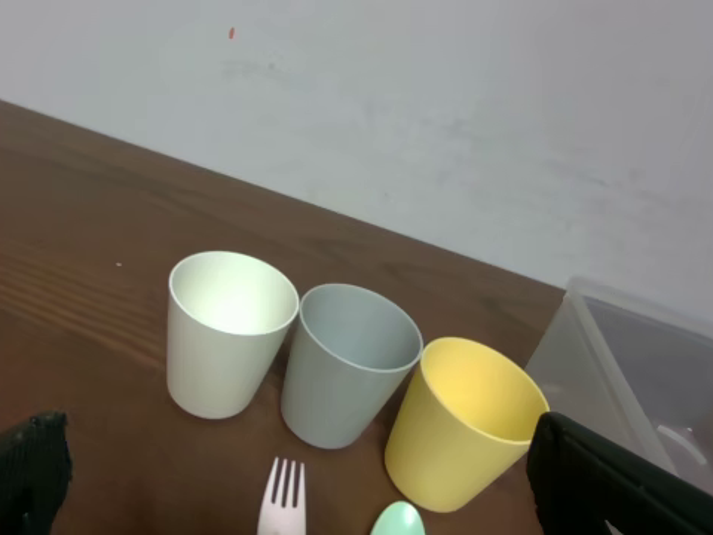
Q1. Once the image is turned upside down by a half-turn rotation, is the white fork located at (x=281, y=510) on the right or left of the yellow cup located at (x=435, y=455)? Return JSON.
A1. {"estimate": "right"}

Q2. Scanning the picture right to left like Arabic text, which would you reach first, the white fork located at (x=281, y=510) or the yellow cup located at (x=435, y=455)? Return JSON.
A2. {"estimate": "the yellow cup"}

